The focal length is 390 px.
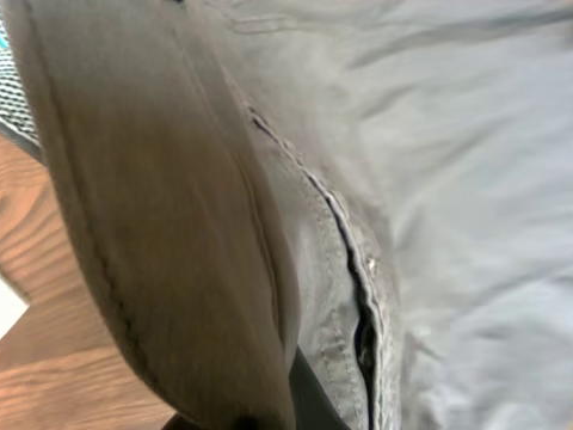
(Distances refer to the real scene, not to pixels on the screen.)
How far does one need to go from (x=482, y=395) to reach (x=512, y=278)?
0.301 feet

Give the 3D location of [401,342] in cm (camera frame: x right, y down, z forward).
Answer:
(8.3, 9.2, 28.5)

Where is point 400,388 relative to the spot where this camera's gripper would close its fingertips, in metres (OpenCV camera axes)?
(0.089, 0.092, 0.190)

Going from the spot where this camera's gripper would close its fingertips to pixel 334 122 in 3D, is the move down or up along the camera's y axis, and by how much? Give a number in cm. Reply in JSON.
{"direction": "up", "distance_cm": 10.1}

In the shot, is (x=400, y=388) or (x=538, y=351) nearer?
(x=400, y=388)

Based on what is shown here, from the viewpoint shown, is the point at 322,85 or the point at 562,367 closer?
the point at 322,85

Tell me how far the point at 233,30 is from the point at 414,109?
13.9 centimetres

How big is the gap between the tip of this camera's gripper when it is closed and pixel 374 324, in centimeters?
19.8

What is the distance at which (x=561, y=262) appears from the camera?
304 mm

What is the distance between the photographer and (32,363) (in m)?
0.269

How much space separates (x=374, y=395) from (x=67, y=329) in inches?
8.83

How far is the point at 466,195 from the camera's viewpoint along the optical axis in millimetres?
291

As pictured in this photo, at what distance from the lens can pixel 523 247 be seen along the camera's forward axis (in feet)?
0.982

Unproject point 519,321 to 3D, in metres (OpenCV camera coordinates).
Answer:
(0.176, 0.081, 0.303)

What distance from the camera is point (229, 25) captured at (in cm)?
25.8

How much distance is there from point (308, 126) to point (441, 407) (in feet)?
0.758

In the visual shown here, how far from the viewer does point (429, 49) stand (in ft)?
0.908

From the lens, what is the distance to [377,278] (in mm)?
279

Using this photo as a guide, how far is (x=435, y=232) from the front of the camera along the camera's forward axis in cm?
28.9

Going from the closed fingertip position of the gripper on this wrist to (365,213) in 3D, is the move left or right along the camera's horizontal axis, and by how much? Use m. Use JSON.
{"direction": "right", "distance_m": 0.064}

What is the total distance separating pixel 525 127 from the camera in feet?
0.948

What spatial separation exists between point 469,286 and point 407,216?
0.070 m

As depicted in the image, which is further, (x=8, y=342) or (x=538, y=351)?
(x=538, y=351)

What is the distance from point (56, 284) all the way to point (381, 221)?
0.777 ft

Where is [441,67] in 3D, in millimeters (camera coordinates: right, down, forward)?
(108, -104, 279)
